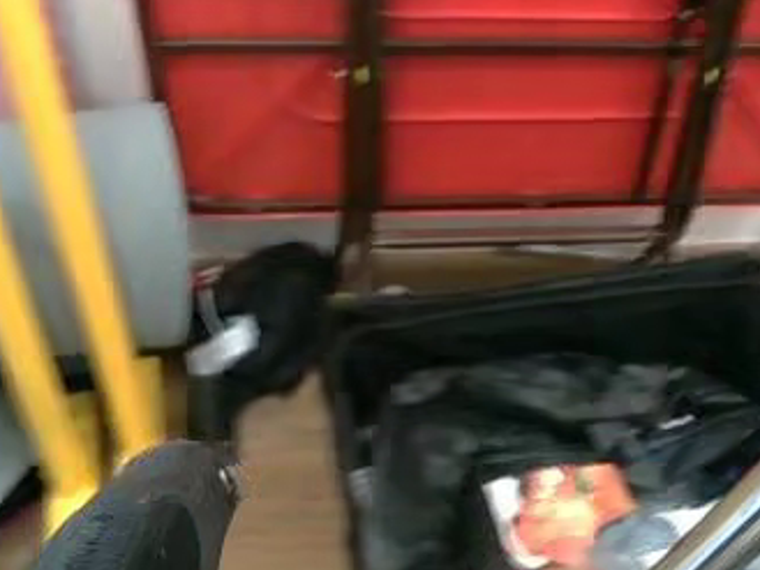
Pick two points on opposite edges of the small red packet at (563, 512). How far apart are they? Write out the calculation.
Physical size ≈ 9.0 cm
Edges: (552, 468), (576, 564)
Size in pixels = √((576 - 552)² + (564 - 468)²) = 99 px
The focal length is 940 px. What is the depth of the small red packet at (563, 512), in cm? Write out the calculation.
Distance from the camera = focal length · physical size / size in pixels = 940 · 9.0 / 99 = 85.5 cm
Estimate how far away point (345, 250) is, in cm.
109.2
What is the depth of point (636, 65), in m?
1.044
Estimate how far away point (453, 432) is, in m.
0.889
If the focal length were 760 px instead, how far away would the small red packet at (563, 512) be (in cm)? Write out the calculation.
Distance from the camera = focal length · physical size / size in pixels = 760 · 9.0 / 99 = 69.1 cm
